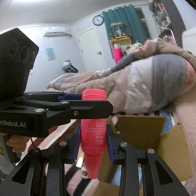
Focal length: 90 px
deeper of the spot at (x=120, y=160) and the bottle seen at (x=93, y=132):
The bottle seen at (x=93, y=132)
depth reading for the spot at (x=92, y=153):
9.3 cm
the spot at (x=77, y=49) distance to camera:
317.8 cm
